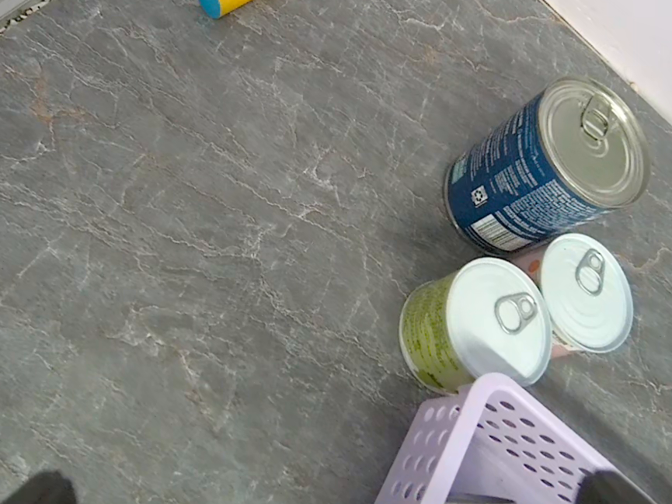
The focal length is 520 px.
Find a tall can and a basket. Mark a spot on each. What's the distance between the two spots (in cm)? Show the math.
Tall can: pixel (561, 165), depth ≈ 31.3 cm
Basket: pixel (499, 430), depth ≈ 32.8 cm
Offset in the image plane ≈ 15.8 cm
Depth offset = 32.8 - 31.3 = 1.5 cm
Distance = sqrt(offset in the image plane^2 + depth offset^2) = sqrt(15.8^2 + 1.5^2) = 15.9 cm
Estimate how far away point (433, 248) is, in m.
0.394
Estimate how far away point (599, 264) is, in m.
0.362
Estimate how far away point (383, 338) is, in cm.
35.8
